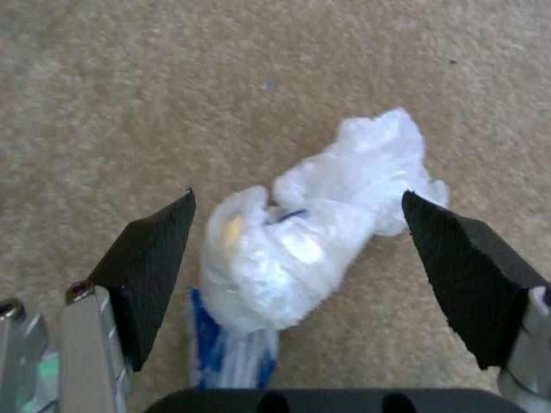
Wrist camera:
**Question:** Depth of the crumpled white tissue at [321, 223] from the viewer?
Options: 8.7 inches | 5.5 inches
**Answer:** 5.5 inches

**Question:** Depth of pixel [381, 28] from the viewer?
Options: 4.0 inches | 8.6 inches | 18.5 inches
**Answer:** 8.6 inches

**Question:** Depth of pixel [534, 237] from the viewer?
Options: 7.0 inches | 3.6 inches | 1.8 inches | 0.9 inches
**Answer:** 7.0 inches

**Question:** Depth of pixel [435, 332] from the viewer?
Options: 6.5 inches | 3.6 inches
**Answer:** 6.5 inches

